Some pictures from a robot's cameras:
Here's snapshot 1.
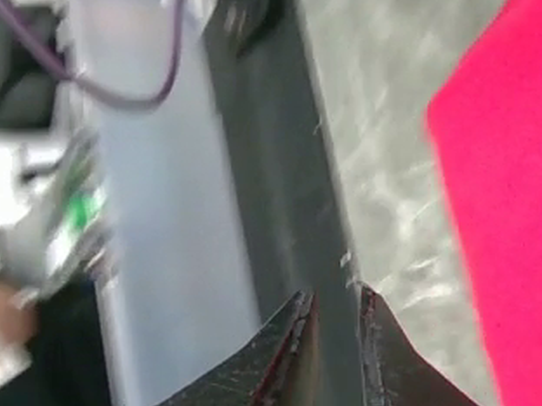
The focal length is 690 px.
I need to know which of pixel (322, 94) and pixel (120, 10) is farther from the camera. I think pixel (120, 10).
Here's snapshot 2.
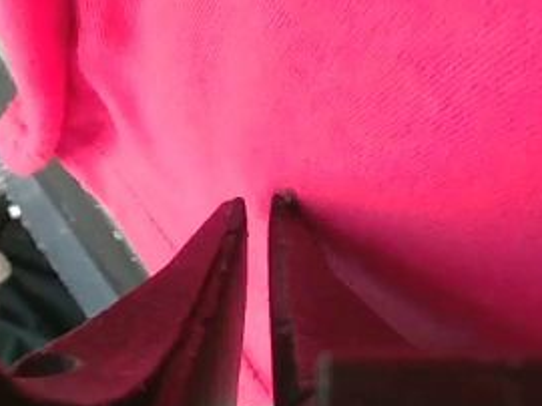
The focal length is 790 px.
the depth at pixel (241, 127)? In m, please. Roughly 0.143 m.
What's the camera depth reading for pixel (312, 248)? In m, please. I'd say 0.120 m.
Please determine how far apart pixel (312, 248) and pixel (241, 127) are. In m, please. 0.033 m or so.
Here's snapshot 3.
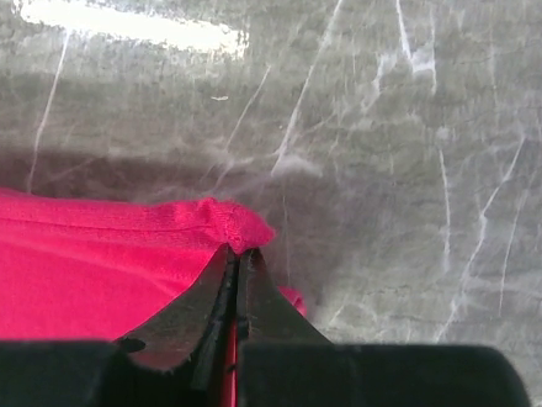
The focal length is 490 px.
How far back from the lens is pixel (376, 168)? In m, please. Its depth is about 0.218 m.
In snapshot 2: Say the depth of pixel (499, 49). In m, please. Around 0.084 m.
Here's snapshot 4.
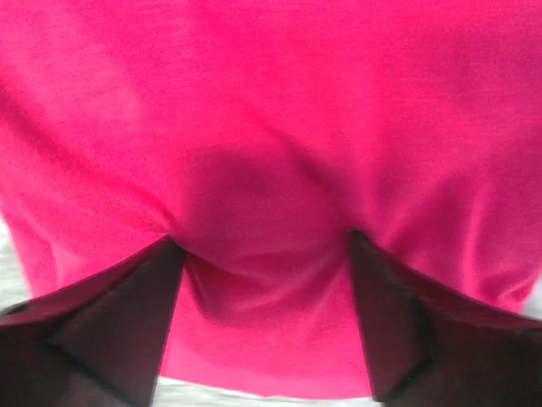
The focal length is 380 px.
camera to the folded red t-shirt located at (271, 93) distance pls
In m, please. I'd say 0.120 m.
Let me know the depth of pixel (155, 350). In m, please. Looks like 0.116 m.
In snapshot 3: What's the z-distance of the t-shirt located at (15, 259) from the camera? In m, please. About 0.262 m from the camera.
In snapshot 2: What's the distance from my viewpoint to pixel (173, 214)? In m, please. Pixel (173, 214) sits about 0.207 m away.
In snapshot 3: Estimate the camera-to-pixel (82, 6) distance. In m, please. Around 0.224 m.
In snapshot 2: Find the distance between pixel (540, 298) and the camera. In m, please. I'd say 0.105 m.
